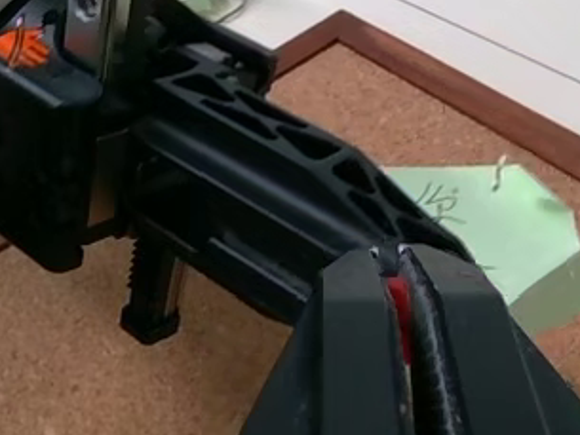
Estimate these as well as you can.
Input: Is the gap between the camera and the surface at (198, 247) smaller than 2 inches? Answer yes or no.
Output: no
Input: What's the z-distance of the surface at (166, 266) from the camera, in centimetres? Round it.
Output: about 17 centimetres
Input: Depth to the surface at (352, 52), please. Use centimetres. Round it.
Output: about 34 centimetres
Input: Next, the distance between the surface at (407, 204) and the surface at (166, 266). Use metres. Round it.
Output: about 0.07 metres
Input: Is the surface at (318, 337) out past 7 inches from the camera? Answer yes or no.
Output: no
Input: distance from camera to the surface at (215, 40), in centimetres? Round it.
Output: about 16 centimetres
